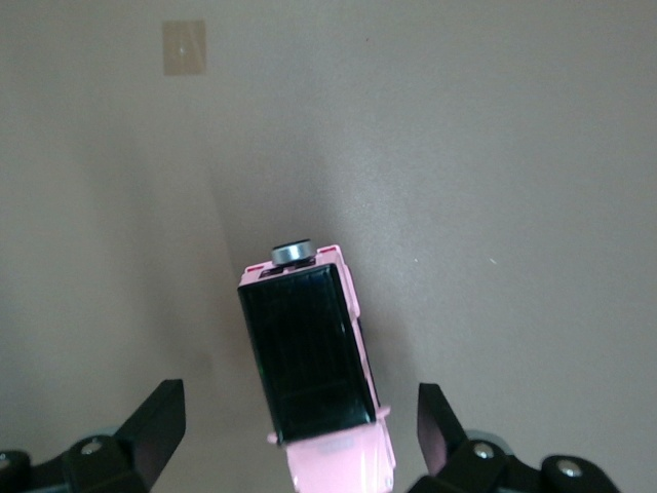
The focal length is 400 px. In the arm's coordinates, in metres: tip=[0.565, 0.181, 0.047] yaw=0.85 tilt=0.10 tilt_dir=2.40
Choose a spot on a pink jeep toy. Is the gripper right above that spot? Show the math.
Pink jeep toy: at (313, 354)
Where the gripper would land: (304, 392)
Gap right in the image ≈ 0.005 m
Gap up in the image ≈ 0.016 m
Image right, in the arm's axes = (cos(yaw), sin(yaw)) = (cos(0.85), sin(0.85)) = (0.660, 0.751)
Image up, in the arm's axes = (-sin(yaw), cos(yaw)) = (-0.751, 0.660)
Move = gap right × image right + gap up × image up = 0.005 × (0.660, 0.751) + 0.016 × (-0.751, 0.660) = (-0.009, 0.014) m
Goal = tip + move = (0.565, 0.181) + (-0.009, 0.014) = (0.556, 0.195) m
Distance to move = √((-0.009)² + 0.014²) = 0.017 m
Lined up (within 0.02 m)? 0.017 < 0.02, so yes
